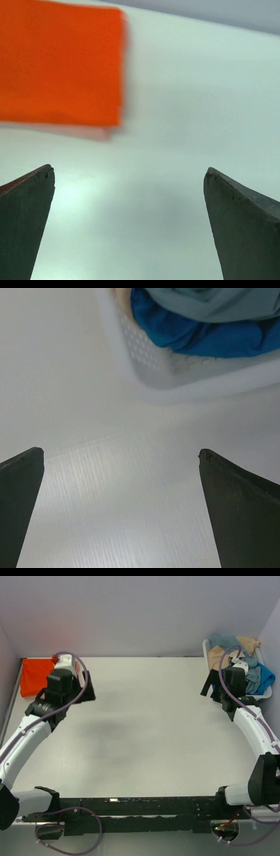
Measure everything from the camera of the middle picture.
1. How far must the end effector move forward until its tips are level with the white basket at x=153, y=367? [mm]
about 114mm
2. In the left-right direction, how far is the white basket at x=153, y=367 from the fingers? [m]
0.027m right
